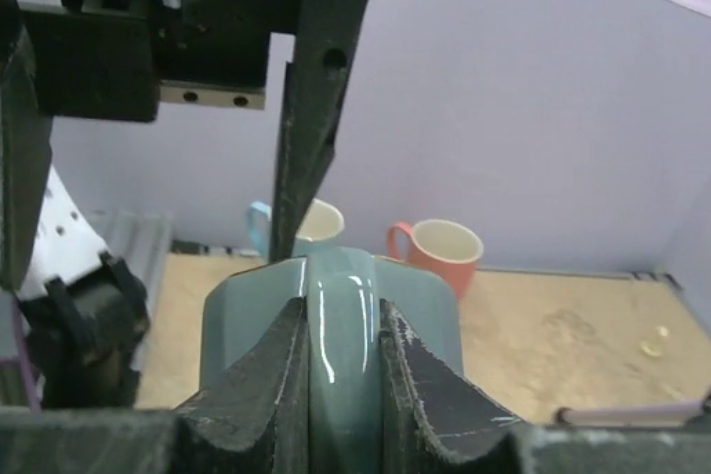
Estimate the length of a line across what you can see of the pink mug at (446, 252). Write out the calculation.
Real size: about 10.9 cm
Edges: (397, 222), (475, 270)
Size in pixels = sqrt((475 - 397)^2 + (270 - 222)^2) = 92 px
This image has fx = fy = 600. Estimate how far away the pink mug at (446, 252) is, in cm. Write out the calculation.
Distance = focal length * real size / size in pixels = 600 * 10.9 / 92 = 71.1 cm
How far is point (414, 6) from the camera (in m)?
0.669
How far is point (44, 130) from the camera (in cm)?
21.3
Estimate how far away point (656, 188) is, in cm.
85.6
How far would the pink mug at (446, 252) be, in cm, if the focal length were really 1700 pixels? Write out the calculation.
Distance = focal length * real size / size in pixels = 1700 * 10.9 / 92 = 201.4 cm
